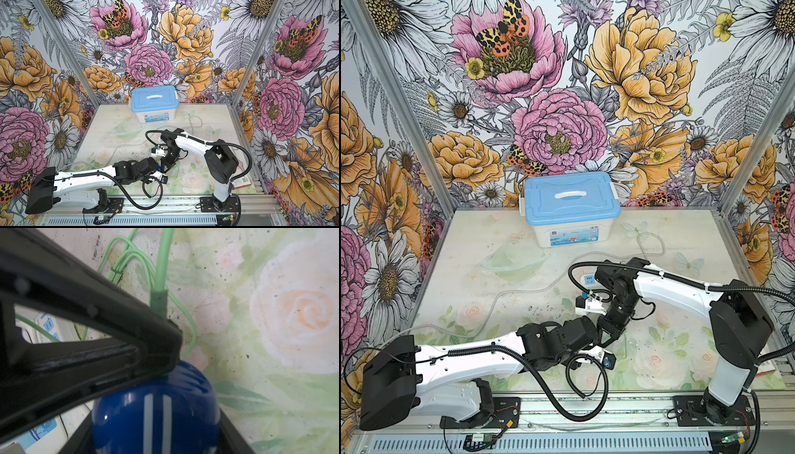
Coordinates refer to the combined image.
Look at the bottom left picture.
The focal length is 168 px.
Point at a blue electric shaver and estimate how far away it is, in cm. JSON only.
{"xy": [127, 420], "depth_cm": 6.2}
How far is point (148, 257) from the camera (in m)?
0.174
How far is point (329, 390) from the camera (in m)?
0.115
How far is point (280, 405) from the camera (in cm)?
13.3
